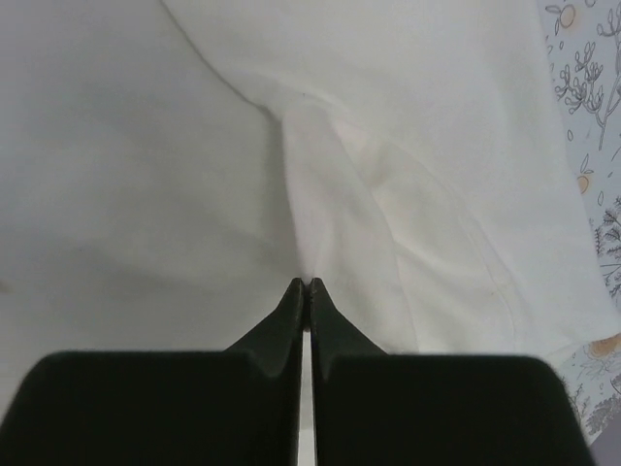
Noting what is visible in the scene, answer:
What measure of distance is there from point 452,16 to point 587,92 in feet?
0.325

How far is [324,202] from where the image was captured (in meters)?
0.154

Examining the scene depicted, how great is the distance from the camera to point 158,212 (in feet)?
0.451

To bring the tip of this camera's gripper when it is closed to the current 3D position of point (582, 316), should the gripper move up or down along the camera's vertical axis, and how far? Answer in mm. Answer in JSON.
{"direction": "down", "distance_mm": 33}

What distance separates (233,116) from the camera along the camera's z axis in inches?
5.30

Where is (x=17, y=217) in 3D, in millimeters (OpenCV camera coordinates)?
(-95, -6, 122)

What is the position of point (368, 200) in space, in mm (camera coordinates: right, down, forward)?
(24, -15, 160)

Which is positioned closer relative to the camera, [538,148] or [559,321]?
[538,148]

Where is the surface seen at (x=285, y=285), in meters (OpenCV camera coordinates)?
(-0.011, 0.021, 0.169)

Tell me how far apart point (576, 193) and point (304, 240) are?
0.159 metres

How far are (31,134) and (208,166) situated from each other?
5.4cm

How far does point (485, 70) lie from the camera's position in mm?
160

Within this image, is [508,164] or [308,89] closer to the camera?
[308,89]

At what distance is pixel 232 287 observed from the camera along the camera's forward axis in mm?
160

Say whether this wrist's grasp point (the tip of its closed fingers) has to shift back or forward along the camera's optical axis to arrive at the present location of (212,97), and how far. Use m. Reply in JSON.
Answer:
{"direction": "back", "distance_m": 0.019}

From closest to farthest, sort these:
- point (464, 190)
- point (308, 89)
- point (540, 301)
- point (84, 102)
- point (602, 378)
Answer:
point (84, 102), point (308, 89), point (464, 190), point (540, 301), point (602, 378)

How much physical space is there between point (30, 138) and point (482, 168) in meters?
0.180

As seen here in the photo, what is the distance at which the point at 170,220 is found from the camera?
14.0 cm

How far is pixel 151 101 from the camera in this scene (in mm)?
124

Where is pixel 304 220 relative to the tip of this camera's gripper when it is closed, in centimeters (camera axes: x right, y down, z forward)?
(-0.1, -2.6, 0.5)

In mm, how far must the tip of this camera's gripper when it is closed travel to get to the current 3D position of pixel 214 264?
38

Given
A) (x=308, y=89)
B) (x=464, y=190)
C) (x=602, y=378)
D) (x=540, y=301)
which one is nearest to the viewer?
(x=308, y=89)

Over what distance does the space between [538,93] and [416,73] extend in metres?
0.062

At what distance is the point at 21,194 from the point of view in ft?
0.395

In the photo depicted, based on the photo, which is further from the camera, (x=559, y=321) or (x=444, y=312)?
(x=559, y=321)

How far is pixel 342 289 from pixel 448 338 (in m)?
0.079

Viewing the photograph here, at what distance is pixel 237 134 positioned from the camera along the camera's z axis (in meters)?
0.138
